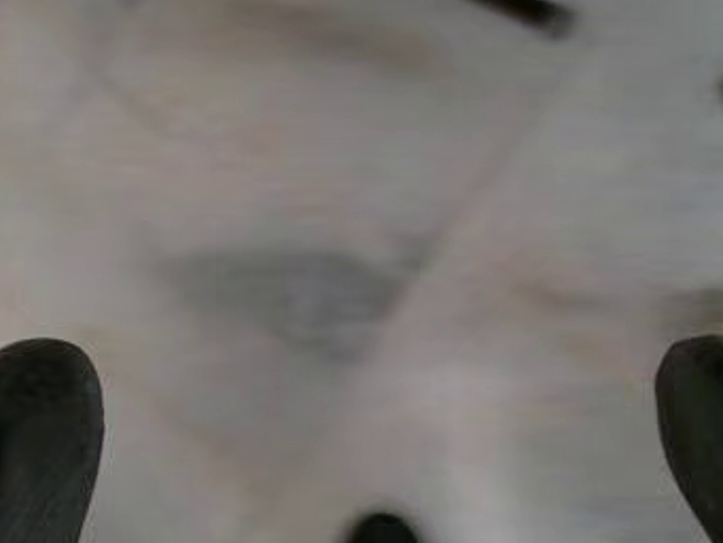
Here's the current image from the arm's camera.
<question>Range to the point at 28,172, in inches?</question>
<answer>About 29.0 inches</answer>
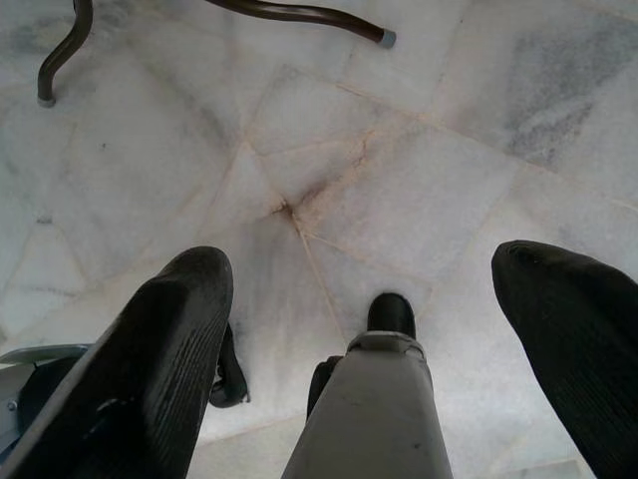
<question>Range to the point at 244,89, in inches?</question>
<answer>About 27.4 inches</answer>
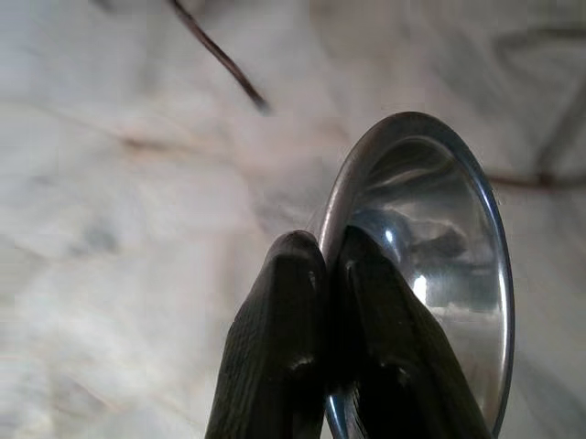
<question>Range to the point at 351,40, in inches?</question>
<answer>About 36.5 inches</answer>
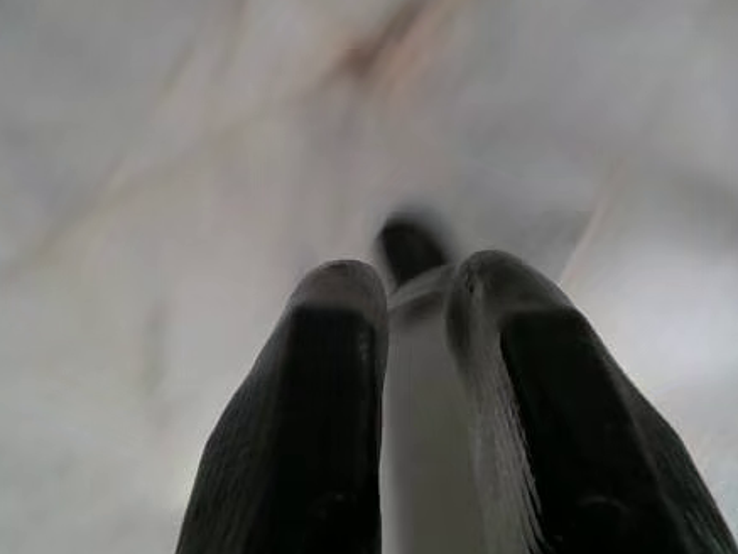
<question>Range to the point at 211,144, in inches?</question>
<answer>About 27.5 inches</answer>
